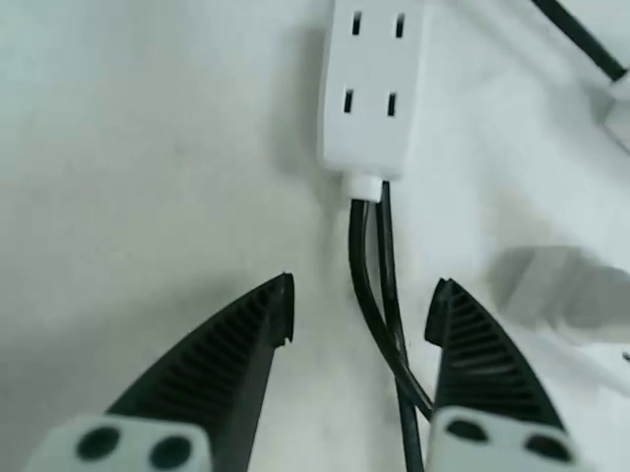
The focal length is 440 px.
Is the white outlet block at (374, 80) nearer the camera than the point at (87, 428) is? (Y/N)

N

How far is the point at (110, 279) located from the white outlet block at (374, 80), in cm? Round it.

Approximately 10 cm.

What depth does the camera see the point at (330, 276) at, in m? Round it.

Depth: 0.14 m.

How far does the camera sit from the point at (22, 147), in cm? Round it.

Estimated at 14 cm.

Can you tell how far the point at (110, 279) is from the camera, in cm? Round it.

14 cm from the camera.

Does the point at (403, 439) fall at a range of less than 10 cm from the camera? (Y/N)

N

